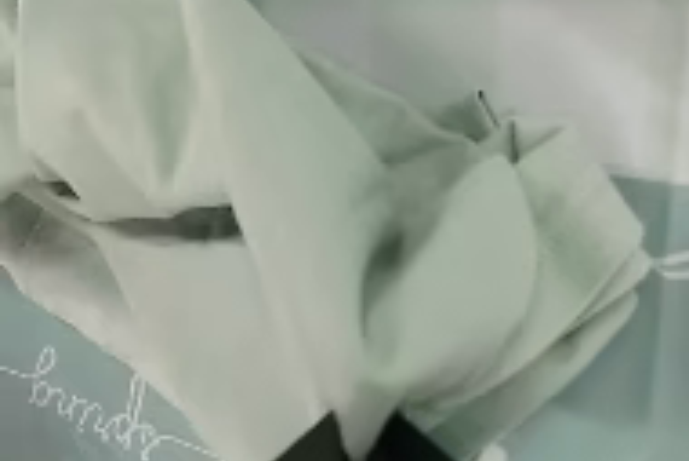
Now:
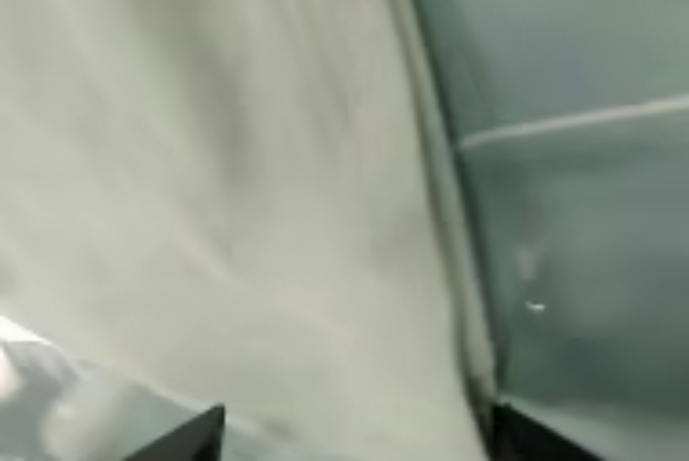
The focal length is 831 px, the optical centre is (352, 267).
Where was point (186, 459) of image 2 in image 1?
on the gripper
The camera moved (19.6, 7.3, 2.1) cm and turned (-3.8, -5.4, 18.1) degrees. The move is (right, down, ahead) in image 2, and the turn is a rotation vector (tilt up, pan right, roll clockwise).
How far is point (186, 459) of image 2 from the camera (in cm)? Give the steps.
In image 1: it moves with the camera, so can't triangulate
Estimated depth ≈ 15.9 cm
